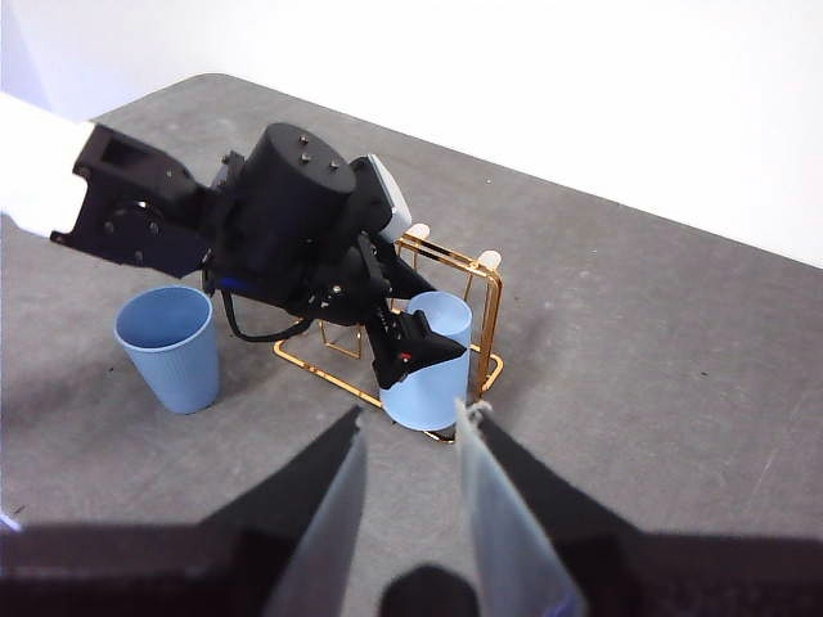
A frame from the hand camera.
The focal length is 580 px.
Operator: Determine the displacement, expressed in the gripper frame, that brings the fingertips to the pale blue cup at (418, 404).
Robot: Left 0.002 meters, then down 0.187 meters, then forward 0.319 meters.
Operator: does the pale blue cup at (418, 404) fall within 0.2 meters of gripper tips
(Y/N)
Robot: N.
